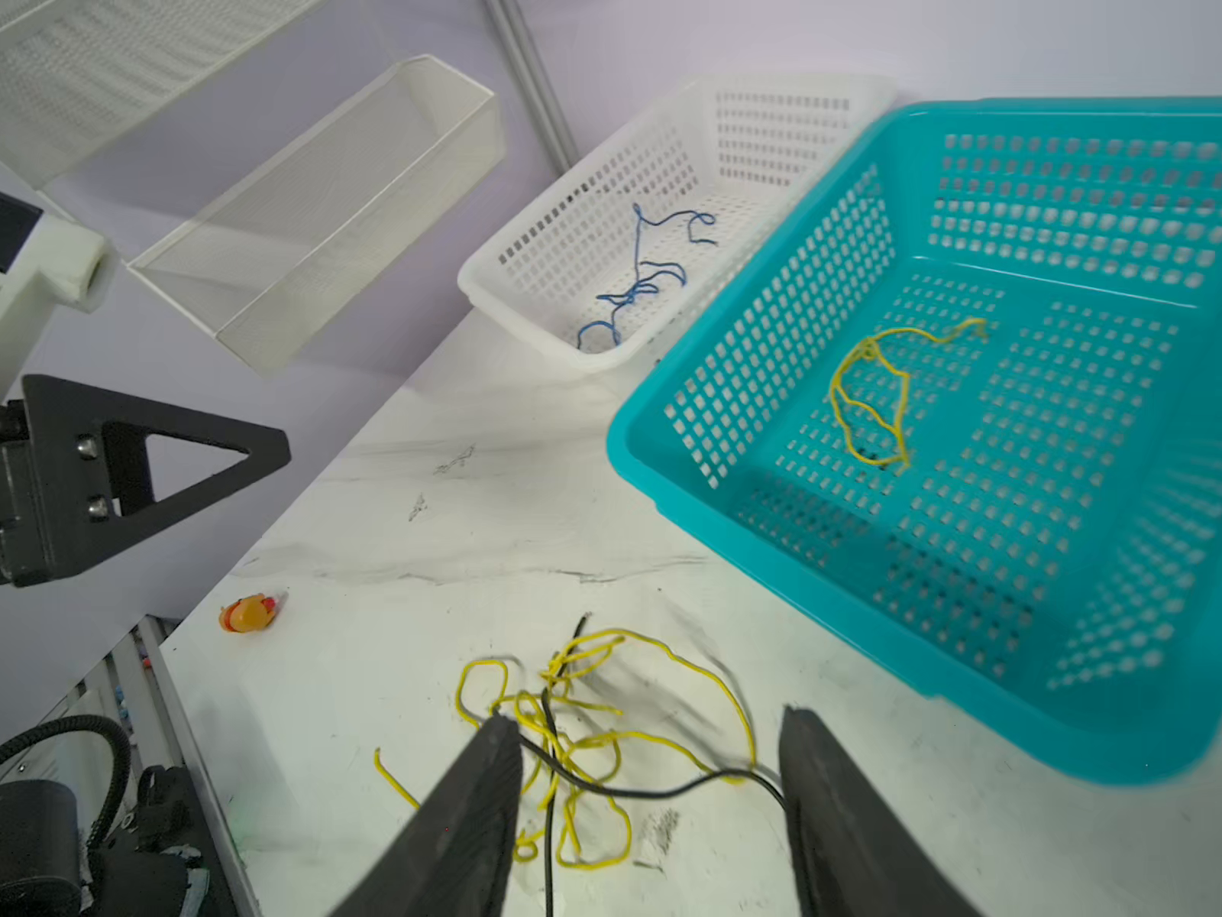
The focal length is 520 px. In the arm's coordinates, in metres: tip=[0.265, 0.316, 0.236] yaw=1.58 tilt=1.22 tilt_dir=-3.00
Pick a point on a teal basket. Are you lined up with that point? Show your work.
Teal basket: pixel (1159, 240)
Going straight down, the gripper lands at: (799, 858)
Offset right in the image ≈ 0.288 m
Offset up in the image ≈ 0.274 m
Image right, in the arm's axes = (cos(yaw), sin(yaw)) = (cos(1.58), sin(1.58)) = (-0.009, 1.000)
Image up, in the arm's axes = (-sin(yaw), cos(yaw)) = (-1.000, -0.009)
Move = offset right × image right + offset up × image up = 0.288 × (-0.009, 1.000) + 0.274 × (-1.000, -0.009) = (-0.277, 0.286) m
Goal = tip + move = (0.265, 0.316) + (-0.277, 0.286) = (-0.012, 0.602) m
Distance to move = √((-0.277)² + 0.286²) = 0.398 m
Lined up (within 0.02 m)? 0.398 ≥ 0.02, so no
